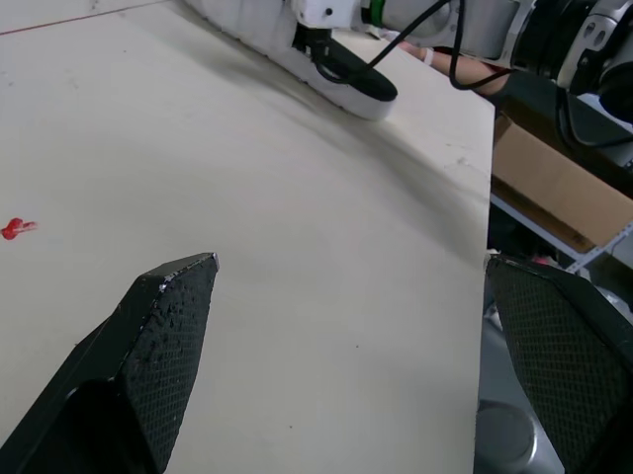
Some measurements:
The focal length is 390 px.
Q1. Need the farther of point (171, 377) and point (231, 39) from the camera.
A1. point (231, 39)

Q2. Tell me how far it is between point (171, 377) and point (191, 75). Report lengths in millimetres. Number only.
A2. 319

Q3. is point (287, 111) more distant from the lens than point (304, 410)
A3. Yes.

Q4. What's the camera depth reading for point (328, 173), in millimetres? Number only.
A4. 324

